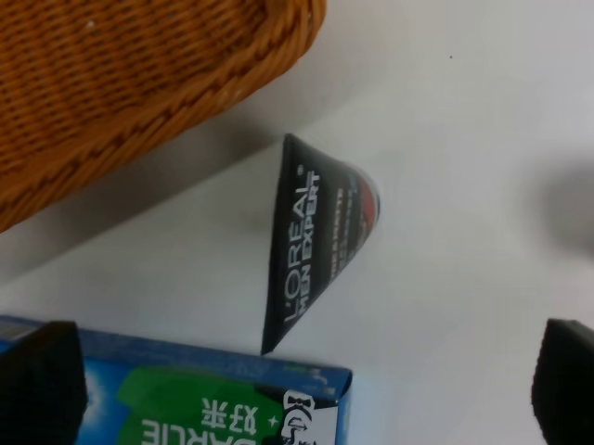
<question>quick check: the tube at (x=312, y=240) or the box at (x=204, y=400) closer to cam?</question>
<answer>tube</answer>
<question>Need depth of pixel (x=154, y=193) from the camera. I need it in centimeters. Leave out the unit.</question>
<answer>33.8</answer>
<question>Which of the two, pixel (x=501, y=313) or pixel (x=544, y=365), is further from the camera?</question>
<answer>pixel (x=501, y=313)</answer>
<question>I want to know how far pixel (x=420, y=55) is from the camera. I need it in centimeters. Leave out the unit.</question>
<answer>29.1</answer>
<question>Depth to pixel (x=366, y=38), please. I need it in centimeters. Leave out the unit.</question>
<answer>29.6</answer>
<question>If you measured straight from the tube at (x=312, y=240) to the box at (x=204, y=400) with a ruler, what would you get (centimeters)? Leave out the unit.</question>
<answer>13.9</answer>
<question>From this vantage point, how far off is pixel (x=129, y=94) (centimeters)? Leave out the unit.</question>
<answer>31.6</answer>
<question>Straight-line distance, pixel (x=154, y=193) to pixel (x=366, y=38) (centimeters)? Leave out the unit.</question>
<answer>15.2</answer>
